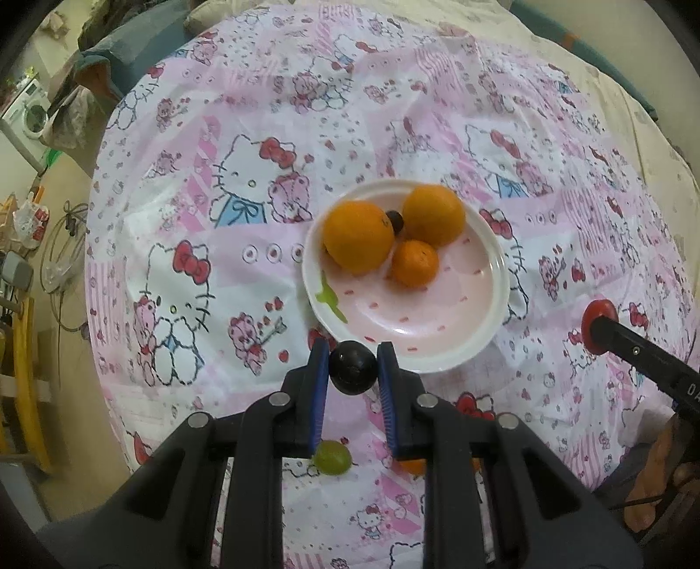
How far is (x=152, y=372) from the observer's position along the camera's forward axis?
185mm

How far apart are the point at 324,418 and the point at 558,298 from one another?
287 mm

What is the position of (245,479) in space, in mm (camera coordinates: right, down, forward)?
(-25, 46, 47)

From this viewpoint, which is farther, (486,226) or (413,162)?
(413,162)

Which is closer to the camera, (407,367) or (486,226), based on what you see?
(407,367)

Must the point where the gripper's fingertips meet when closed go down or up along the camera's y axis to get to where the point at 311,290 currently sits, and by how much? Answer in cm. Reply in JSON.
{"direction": "up", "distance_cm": 2.7}

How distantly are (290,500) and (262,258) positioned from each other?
21.9cm

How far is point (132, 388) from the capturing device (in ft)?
0.621

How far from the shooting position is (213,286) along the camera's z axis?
0.219 meters

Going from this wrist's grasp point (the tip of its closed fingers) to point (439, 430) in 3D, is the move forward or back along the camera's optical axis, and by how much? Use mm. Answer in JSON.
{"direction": "back", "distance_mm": 65}

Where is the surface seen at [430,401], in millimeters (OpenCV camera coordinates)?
(25, 38, 77)

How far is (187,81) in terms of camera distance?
0.869 feet

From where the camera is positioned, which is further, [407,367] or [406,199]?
[406,199]

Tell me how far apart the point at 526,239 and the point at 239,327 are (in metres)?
0.318

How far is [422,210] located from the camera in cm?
23.4

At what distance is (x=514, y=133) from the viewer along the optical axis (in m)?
0.325

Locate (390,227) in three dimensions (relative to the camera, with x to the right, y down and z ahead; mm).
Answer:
(34, -47, 230)

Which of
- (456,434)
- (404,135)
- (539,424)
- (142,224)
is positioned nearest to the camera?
(456,434)

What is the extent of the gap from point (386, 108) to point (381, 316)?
10.83 inches

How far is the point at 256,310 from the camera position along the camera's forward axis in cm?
22.2

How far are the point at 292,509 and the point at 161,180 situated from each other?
1.183ft

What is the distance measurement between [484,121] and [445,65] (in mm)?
135

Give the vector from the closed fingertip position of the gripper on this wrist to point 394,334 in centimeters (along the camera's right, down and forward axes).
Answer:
(3.8, 1.2, 10.3)

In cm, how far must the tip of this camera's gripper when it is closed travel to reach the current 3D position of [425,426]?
6.4

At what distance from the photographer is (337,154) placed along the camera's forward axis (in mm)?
282

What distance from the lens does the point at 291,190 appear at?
0.265m

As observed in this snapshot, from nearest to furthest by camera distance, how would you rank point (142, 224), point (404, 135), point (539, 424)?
point (539, 424) → point (142, 224) → point (404, 135)
